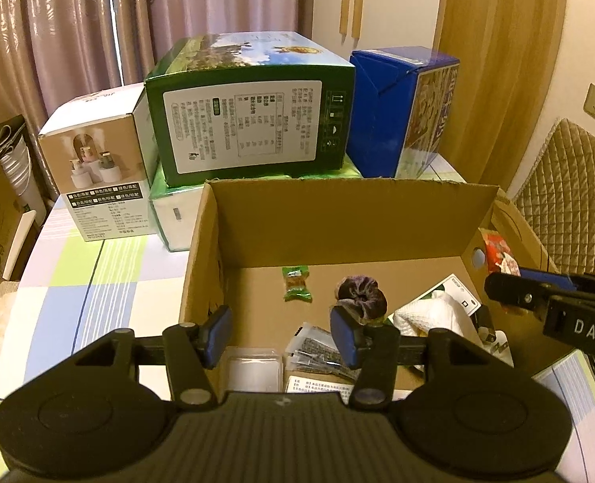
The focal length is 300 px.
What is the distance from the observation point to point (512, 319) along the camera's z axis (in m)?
0.273

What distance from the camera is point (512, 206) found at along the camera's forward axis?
10.82 inches

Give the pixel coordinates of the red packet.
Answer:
[500, 258]

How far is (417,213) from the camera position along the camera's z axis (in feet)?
1.028

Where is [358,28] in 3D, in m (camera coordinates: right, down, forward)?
(0.186, -0.623, 0.692)

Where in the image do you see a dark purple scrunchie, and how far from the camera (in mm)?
(361, 295), 301 mm

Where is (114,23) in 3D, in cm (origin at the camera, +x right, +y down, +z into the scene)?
(-71.7, -87.3, 76.7)

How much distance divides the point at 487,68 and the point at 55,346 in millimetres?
936

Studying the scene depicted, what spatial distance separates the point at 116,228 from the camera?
1.180 feet

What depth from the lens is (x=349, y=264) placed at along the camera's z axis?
36.9 centimetres

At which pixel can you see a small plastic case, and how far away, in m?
[253, 365], 0.275 m

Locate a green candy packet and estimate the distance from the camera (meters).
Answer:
(297, 282), 0.334 meters

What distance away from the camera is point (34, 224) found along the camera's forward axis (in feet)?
2.918

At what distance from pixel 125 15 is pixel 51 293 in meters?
1.113

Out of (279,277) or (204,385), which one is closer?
(204,385)

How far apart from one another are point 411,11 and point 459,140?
33.6cm

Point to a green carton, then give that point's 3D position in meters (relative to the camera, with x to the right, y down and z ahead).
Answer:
[247, 115], at (-0.047, -0.122, 0.266)

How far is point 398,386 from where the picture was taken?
25.6 centimetres

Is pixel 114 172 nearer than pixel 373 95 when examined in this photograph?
Yes

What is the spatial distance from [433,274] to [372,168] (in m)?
0.167

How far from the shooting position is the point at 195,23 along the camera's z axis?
911mm

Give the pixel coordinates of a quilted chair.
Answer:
(562, 178)

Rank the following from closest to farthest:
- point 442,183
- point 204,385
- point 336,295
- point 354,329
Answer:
point 204,385 < point 354,329 < point 442,183 < point 336,295
